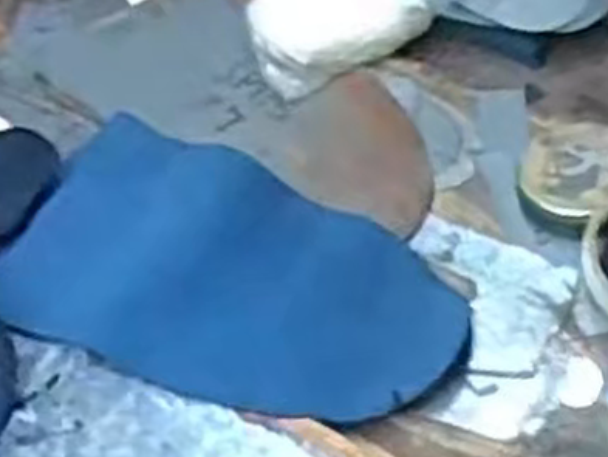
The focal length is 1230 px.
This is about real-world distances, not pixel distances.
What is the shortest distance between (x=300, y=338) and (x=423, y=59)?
246mm

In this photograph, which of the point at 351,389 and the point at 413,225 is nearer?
the point at 351,389

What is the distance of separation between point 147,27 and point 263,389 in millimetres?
335

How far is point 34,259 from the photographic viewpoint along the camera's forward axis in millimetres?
736

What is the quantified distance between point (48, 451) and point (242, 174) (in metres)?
0.21

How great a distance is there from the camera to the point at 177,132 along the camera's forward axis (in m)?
0.82

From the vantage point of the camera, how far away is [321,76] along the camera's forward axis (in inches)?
32.44

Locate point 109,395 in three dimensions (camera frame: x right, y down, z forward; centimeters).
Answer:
(-10.4, 9.1, 68.4)

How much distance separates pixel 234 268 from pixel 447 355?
5.78 inches

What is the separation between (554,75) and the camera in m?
0.83

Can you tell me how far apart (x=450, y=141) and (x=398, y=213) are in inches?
2.62

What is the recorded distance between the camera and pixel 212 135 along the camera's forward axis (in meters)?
0.81

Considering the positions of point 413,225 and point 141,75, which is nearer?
point 413,225

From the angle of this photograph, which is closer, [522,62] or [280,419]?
[280,419]

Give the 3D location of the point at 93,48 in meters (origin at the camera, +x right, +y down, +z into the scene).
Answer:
(-0.145, -0.125, 0.892)

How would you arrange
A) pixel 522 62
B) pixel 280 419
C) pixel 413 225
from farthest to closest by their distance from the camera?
pixel 522 62, pixel 413 225, pixel 280 419

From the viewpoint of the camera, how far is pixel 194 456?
64.8 cm

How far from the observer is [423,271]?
715 mm

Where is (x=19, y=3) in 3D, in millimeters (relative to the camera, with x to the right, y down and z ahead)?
(-204, -162, 931)

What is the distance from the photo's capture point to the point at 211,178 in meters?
0.78

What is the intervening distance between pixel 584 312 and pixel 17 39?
46.0 cm

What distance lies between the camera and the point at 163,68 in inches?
34.15

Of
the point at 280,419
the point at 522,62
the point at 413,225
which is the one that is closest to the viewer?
the point at 280,419
